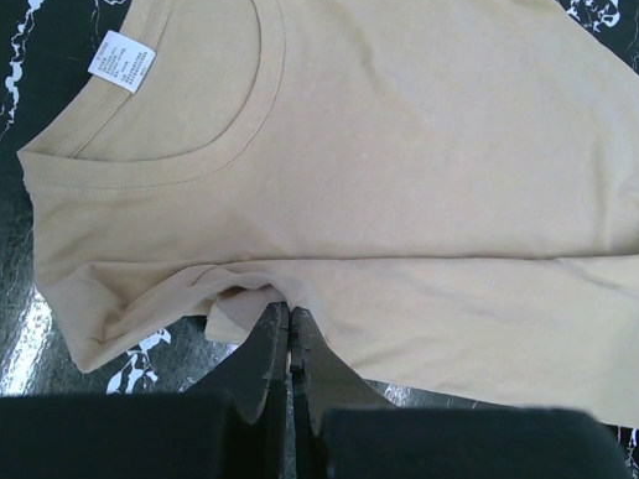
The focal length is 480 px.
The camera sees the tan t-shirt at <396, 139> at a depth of 363 mm.
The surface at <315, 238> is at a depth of 337 mm.
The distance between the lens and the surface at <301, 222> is 335 mm.
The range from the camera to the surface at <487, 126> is 392 mm.
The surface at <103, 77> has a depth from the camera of 293 mm.
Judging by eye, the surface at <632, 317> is 437 mm from the camera.
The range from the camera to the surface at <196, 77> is 316 mm.
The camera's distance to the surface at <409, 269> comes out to 359 mm.
